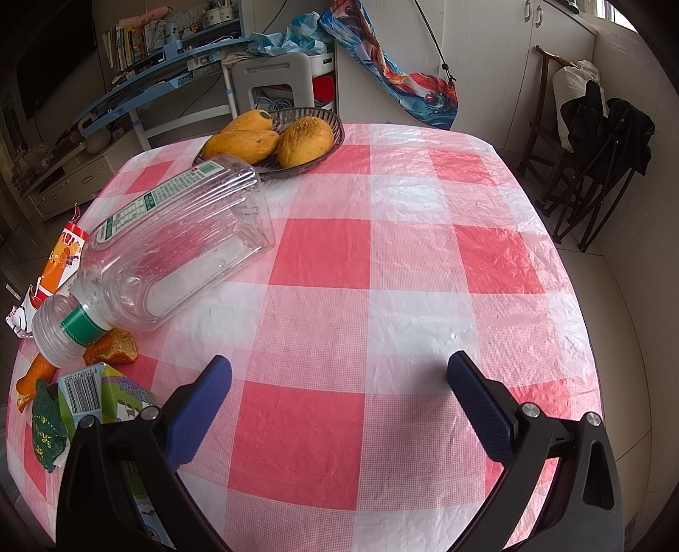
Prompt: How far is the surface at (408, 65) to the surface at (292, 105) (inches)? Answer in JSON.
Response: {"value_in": 18.4}

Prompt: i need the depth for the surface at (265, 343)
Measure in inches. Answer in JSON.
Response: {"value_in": 4.8}

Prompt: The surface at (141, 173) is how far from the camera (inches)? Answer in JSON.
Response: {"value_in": 9.2}

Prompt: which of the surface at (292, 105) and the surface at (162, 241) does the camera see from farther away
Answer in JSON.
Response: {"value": "surface at (292, 105)"}

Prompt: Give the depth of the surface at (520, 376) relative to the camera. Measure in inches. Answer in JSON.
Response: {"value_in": 4.0}

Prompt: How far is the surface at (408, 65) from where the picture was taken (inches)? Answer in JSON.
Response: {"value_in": 26.8}

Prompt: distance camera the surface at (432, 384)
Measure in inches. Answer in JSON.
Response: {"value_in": 4.2}

